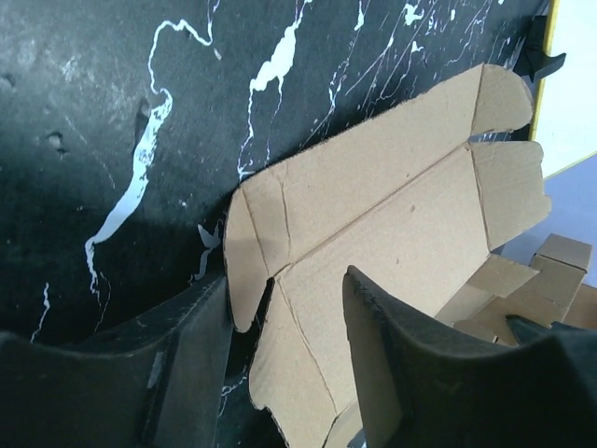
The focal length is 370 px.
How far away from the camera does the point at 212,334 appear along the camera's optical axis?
0.345 feet

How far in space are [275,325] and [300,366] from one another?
0.024m

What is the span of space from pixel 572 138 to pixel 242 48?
481 millimetres

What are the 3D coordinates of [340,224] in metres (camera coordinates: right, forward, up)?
(0.024, 0.178, 0.001)

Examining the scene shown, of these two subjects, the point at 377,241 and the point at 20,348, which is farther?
the point at 377,241

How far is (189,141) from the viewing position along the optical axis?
0.117 meters

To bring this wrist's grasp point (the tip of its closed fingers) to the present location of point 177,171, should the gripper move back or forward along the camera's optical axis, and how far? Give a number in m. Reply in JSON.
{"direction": "back", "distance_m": 0.032}

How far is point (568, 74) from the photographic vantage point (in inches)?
13.87

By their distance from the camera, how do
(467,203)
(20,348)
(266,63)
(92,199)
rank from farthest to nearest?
(467,203) > (266,63) > (92,199) > (20,348)

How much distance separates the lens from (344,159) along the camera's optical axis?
0.556 feet

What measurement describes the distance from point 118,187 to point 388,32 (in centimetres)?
14.9

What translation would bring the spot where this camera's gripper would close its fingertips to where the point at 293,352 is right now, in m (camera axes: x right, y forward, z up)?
(0.003, 0.017, -0.038)

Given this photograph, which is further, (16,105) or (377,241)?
(377,241)

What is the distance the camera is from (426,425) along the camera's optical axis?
0.061 meters

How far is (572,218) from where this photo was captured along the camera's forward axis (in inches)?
27.52

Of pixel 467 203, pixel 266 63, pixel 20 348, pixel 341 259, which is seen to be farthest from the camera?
pixel 467 203

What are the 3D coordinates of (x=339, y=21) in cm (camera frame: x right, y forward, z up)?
(2.0, 15.0, 8.5)

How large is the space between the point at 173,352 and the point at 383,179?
0.478 feet

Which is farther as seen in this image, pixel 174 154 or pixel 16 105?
pixel 174 154

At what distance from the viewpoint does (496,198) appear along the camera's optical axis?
0.824 feet

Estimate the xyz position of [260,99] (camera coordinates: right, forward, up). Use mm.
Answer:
(-11, 133, 46)

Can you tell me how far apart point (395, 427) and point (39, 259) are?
3.75 inches

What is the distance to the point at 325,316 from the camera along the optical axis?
0.583 ft

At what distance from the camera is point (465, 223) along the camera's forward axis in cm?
24.3

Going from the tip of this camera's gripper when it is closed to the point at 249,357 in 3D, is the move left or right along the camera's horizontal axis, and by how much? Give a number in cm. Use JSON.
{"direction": "left", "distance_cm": 1.9}

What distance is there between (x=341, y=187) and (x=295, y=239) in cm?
3.4

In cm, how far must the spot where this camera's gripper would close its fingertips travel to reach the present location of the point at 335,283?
3.9
